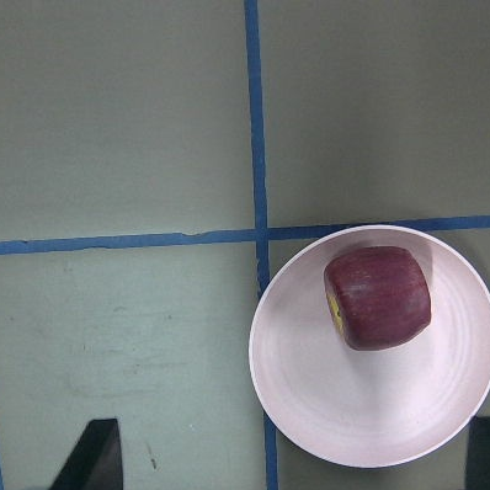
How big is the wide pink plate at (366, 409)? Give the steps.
True span ≈ 19.6 cm
Edges: (285, 434), (463, 257)
Span in pixels = √((463 - 285)² + (434 - 257)²) = 251 px
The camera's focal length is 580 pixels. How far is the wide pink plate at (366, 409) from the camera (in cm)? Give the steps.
Depth = focal length × true span / span in pixels = 580 × 19.6 / 251 = 45.3 cm
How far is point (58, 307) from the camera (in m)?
0.466
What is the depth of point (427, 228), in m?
0.457
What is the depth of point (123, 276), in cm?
46.2
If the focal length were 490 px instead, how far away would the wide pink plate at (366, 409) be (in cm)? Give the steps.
Depth = focal length × true span / span in pixels = 490 × 19.6 / 251 = 38.3 cm
